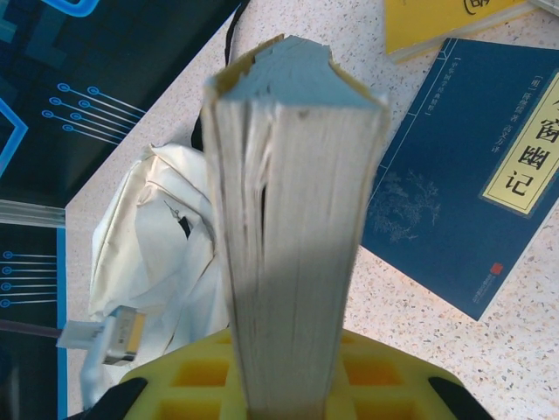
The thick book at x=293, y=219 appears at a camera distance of 47mm.
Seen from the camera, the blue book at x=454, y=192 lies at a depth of 255mm.
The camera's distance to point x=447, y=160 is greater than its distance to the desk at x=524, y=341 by 39mm.
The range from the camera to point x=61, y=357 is 729mm.
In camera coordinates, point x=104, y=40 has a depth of 505mm.
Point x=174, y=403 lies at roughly 59mm from the camera.
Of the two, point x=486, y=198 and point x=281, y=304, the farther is point x=486, y=198.
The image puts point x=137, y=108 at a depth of 634mm.
